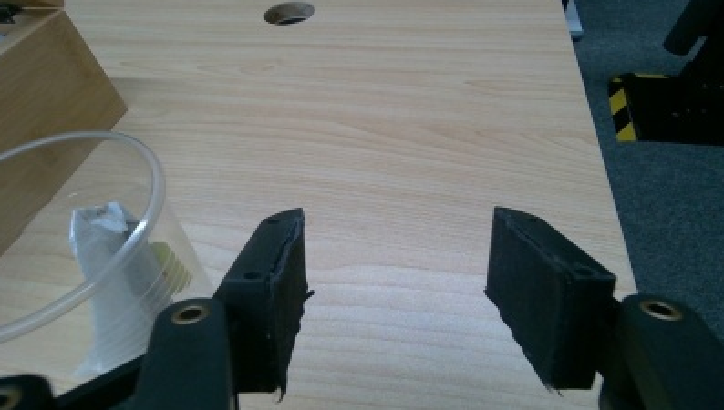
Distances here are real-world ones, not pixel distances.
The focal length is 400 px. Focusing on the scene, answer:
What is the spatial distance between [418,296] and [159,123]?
0.732 ft

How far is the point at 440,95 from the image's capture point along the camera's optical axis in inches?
11.06

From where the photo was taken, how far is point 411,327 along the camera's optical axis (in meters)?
0.17

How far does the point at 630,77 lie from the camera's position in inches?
51.61

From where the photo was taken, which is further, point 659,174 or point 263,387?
point 659,174

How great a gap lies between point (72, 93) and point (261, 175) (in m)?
0.13

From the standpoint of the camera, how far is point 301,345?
0.17 metres

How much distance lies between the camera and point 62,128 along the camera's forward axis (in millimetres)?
248

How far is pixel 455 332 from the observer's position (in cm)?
17.2

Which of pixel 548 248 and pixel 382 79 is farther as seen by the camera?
pixel 382 79

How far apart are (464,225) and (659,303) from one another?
0.14 metres

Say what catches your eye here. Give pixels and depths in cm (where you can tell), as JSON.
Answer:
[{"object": "tea bag", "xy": [115, 256]}, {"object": "cup", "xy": [77, 237], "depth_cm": 12.0}]

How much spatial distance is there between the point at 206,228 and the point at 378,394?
127mm

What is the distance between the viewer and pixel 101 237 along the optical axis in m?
0.13

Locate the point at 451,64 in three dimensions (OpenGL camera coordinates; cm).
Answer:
(6.9, 10.8, -30.5)

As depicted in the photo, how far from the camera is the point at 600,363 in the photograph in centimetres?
7.2

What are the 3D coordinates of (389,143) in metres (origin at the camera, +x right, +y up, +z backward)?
(0.017, 0.039, -0.252)

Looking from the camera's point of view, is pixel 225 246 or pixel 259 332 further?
pixel 225 246
